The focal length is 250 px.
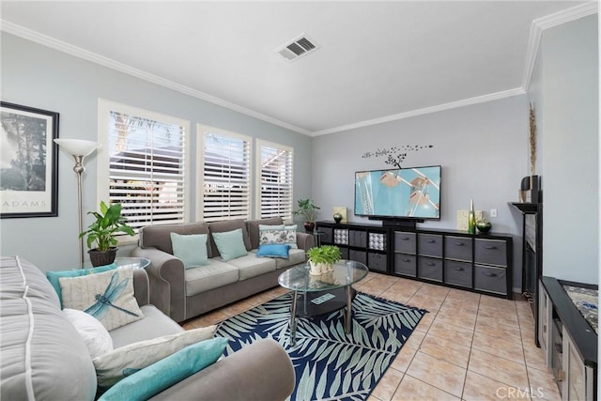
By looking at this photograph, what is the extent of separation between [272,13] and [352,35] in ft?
2.37

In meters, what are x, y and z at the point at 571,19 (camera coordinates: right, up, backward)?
(2.11, 1.41, -1.94)

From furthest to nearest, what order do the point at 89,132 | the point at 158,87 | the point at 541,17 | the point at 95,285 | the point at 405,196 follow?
1. the point at 405,196
2. the point at 158,87
3. the point at 89,132
4. the point at 541,17
5. the point at 95,285

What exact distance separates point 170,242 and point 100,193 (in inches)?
34.5

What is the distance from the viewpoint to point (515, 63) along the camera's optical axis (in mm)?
2652

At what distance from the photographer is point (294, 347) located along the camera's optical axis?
211 centimetres

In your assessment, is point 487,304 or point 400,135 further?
point 400,135

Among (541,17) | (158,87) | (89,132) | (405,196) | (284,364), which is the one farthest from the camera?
(405,196)

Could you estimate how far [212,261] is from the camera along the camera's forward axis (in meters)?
3.08

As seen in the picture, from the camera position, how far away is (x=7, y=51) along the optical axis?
2.13 m

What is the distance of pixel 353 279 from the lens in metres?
2.38

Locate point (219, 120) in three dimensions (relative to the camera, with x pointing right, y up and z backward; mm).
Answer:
(-1217, 1196, -3727)

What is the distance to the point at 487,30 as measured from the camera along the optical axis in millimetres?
2139

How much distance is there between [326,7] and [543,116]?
6.39ft

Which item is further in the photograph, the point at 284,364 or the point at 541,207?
the point at 541,207

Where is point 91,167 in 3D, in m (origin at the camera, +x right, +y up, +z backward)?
(-2.19, 0.34, -2.60)

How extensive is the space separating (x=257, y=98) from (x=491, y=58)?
9.16 feet

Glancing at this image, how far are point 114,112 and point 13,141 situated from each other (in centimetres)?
87

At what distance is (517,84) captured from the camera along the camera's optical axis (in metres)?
3.13

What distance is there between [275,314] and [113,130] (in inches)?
106

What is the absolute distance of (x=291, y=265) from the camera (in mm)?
3545

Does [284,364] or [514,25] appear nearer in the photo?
[284,364]

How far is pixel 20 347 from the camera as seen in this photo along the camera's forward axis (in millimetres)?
617
